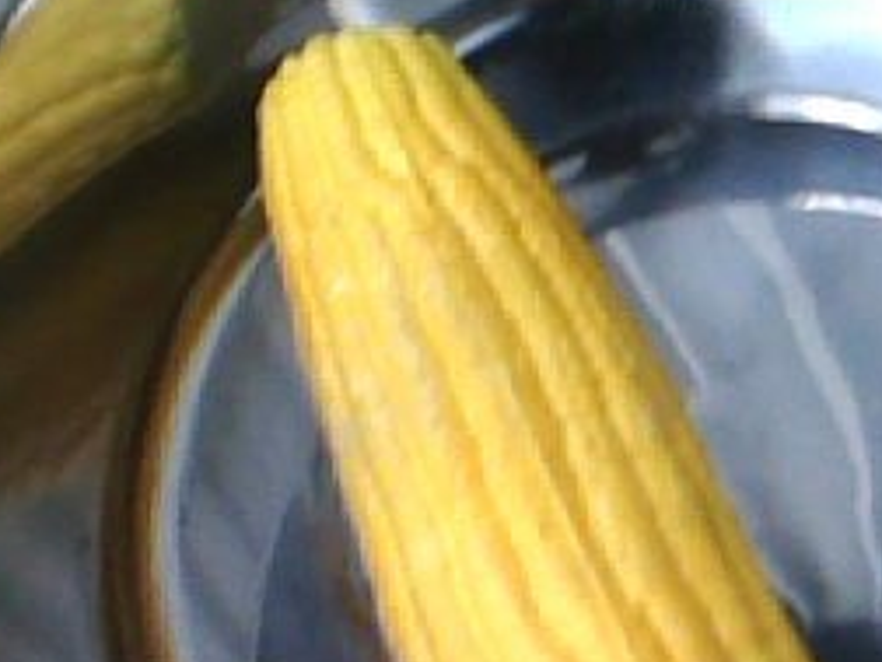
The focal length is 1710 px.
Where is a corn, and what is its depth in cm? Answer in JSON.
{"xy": [575, 597], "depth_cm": 18.8}
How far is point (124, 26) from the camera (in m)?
0.260
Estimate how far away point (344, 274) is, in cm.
23.2
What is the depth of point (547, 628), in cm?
18.7
